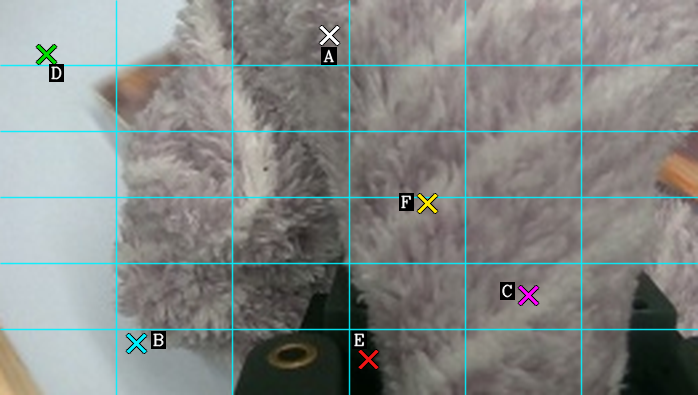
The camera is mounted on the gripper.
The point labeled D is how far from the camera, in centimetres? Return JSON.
{"estimate_cm": 17}
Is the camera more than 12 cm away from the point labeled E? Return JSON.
{"estimate": false}
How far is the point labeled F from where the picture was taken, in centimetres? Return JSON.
{"estimate_cm": 6}
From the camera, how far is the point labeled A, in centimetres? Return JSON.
{"estimate_cm": 7}
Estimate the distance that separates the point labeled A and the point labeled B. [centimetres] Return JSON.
{"estimate_cm": 8}
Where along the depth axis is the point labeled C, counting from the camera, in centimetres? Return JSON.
{"estimate_cm": 6}
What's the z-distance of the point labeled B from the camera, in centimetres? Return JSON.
{"estimate_cm": 12}
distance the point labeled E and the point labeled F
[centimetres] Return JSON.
{"estimate_cm": 2}
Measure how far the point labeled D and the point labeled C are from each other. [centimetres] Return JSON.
{"estimate_cm": 15}
